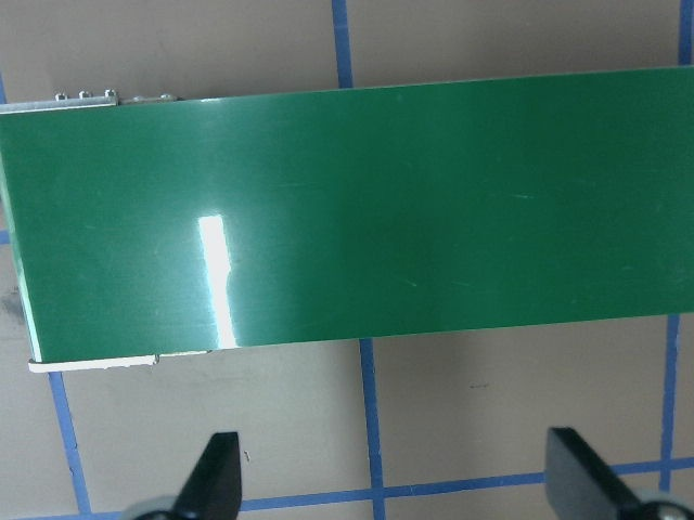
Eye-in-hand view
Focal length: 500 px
Where along the depth axis is the point at [166, 304], counting from the camera, in centimetres?
~31.1 cm.

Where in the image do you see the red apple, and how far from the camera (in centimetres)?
No red apple in view.

Give a pixel on the belt, and its distance along the optical axis in centimetres.
[347, 217], 30.5 cm

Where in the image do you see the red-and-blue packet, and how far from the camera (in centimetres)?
Can't see any red-and-blue packet.

